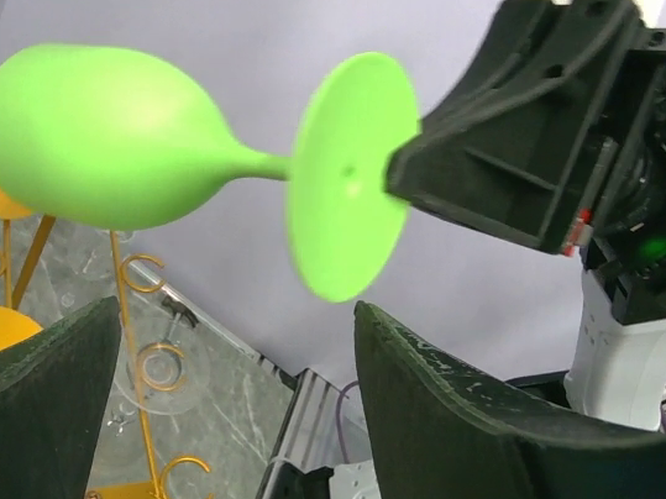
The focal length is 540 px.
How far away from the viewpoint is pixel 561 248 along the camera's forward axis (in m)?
0.23

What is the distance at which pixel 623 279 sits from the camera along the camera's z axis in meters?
0.34

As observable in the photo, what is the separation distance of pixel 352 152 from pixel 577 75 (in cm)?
11.6

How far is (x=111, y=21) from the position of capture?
0.68m

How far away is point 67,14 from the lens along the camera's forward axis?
27.09 inches

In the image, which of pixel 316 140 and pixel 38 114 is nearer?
pixel 316 140

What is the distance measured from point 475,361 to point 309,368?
0.27m

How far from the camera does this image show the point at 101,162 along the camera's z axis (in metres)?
0.18

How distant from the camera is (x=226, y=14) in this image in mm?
654

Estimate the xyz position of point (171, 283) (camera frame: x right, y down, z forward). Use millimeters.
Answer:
(-282, 59, 900)

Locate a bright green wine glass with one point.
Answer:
(106, 135)

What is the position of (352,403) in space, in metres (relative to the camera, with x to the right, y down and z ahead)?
(0.032, 0.272, 0.959)

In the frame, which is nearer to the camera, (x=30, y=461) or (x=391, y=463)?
(x=30, y=461)

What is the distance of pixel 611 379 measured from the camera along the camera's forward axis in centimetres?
41.8

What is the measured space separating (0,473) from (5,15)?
843mm

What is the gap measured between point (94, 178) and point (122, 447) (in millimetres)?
551

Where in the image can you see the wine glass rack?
(129,321)

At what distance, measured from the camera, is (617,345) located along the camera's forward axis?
15.19 inches

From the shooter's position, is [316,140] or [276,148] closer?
[316,140]
